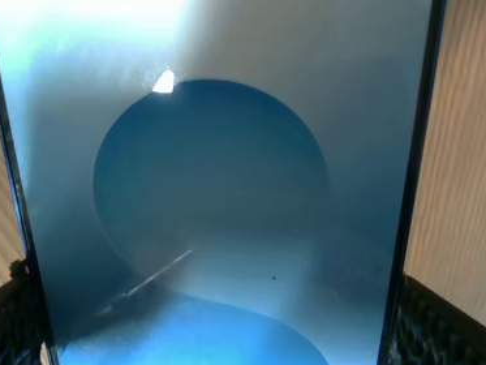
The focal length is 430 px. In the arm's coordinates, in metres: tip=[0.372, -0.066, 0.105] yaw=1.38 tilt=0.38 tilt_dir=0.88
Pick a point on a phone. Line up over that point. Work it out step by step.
Phone: at (210, 46)
Where the gripper would land: (214, 301)
Offset right in the image ≈ 0.003 m
Offset up in the image ≈ 0.055 m
Image right, in the arm's axes = (cos(yaw), sin(yaw)) = (cos(1.38), sin(1.38)) = (0.190, 0.982)
Image up, in the arm's axes = (-sin(yaw), cos(yaw)) = (-0.982, 0.190)
Move = offset right · image right + offset up · image up = 0.003 · (0.190, 0.982) + 0.055 · (-0.982, 0.190) = (-0.053, 0.013) m
New position = tip + move = (0.372, -0.066) + (-0.053, 0.013) = (0.319, -0.053) m
Distance to move = √((-0.053)² + 0.013²) = 0.055 m
Lined up already (within 0.02 m)? 0.055 ≥ 0.02, so no
